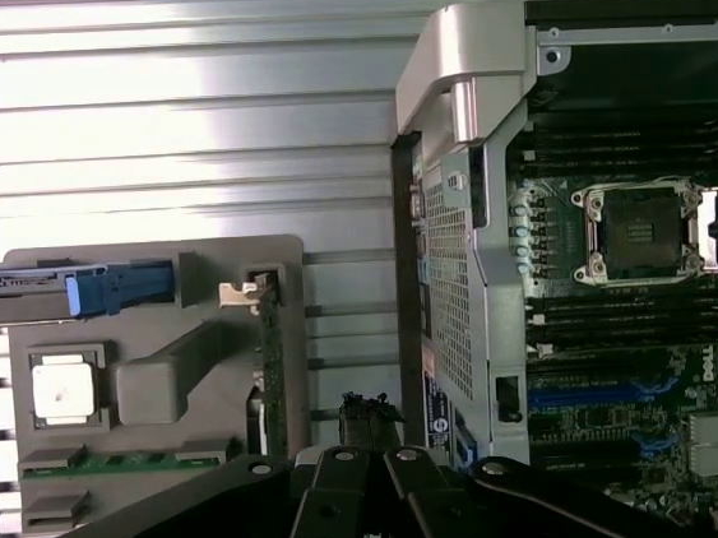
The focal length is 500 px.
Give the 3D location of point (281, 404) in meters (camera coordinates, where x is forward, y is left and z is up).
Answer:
(0.333, 0.052, -0.090)

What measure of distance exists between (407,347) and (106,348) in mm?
218

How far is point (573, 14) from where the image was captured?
0.213m

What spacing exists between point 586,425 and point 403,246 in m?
0.190

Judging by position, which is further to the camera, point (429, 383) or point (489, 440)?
point (429, 383)

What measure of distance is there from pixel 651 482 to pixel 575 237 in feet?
0.633

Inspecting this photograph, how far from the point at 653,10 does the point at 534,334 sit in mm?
216

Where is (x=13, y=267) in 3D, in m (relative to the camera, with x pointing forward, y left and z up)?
(0.357, 0.254, 0.001)

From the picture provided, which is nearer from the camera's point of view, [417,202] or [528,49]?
[528,49]

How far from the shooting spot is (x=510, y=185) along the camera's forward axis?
14.23 inches

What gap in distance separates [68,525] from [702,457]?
0.463m

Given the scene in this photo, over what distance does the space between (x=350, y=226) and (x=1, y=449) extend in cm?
31.3

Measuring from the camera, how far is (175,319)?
1.207ft

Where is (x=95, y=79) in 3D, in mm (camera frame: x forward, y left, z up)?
(364, 197, 141)

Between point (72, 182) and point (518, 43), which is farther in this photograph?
point (72, 182)

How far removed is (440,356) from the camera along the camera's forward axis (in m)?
0.311

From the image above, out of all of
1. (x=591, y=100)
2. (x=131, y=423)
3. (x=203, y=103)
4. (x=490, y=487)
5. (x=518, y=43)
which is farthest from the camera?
(x=203, y=103)

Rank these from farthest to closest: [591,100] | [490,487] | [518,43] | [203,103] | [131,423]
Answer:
[203,103] > [591,100] > [131,423] > [518,43] > [490,487]

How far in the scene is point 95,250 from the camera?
0.366m

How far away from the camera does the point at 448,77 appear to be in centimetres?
21.6

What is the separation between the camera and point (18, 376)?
35.9 cm

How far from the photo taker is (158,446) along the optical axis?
0.370 metres

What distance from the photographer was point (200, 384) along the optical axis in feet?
1.218
